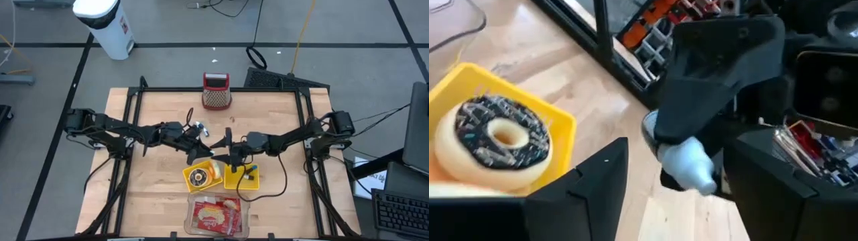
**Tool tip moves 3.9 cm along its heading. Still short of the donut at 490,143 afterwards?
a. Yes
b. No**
a.

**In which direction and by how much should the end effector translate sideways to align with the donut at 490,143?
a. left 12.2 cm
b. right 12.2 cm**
a.

